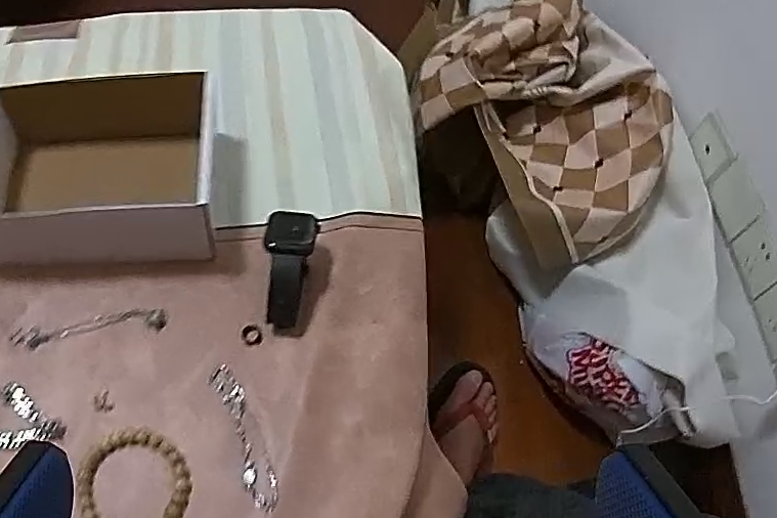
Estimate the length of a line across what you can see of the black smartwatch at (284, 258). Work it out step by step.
Actual size ≈ 7.6 cm
Edge pixels: (269, 323), (296, 212)
Size in pixels = √((296 - 269)² + (323 - 212)²) = 114 px
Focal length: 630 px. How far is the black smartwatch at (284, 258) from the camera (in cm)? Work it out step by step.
Distance = focal length × actual size / size in pixels = 630 × 7.6 / 114 = 42.0 cm
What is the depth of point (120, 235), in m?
0.41
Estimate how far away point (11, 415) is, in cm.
37.9
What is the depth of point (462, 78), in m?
0.79
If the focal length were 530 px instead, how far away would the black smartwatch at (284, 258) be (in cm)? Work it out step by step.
Distance = focal length × actual size / size in pixels = 530 × 7.6 / 114 = 35.3 cm
